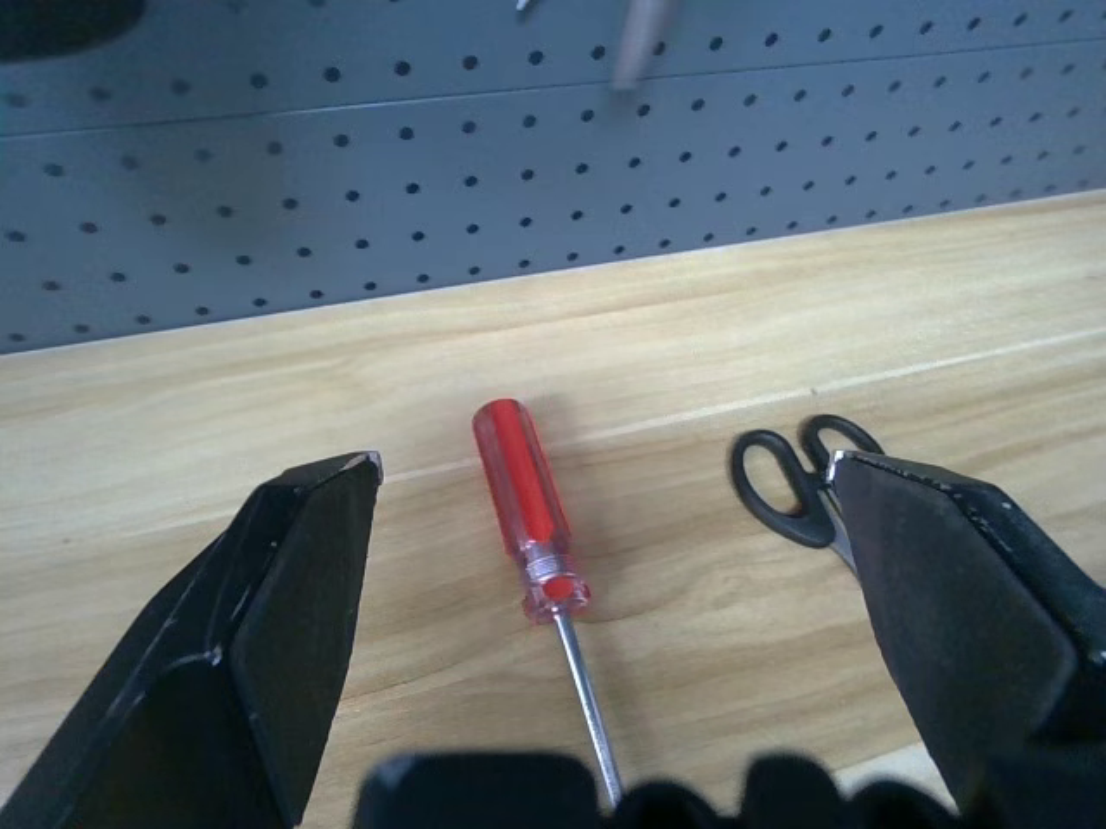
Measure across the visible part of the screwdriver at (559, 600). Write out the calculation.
Actual size ≈ 2.2 cm
Edge pixels: (526, 612), (589, 591)
Apparent size = √((589 − 526)² + (612 − 591)²) = 66 px
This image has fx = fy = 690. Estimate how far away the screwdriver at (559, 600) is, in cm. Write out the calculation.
Distance = focal length × actual size / apparent size = 690 × 2.2 / 66 = 23.0 cm
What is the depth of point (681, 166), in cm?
33.4
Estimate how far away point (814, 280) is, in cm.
34.0
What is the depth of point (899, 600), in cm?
8.6
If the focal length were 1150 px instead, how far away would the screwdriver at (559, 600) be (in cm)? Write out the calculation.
Distance = focal length × actual size / apparent size = 1150 × 2.2 / 66 = 38.3 cm
